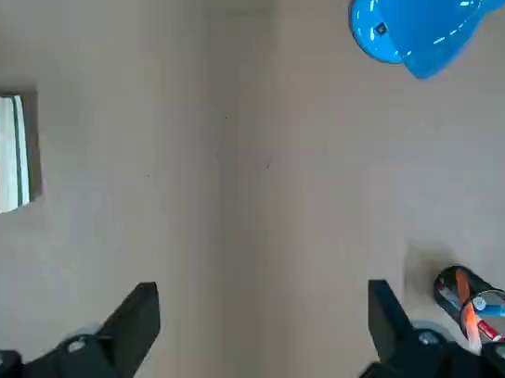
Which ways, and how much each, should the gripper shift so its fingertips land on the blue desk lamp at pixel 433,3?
right by 11.5 cm, then up by 15.3 cm, then forward by 12.1 cm
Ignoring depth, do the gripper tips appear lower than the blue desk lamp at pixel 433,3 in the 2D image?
yes
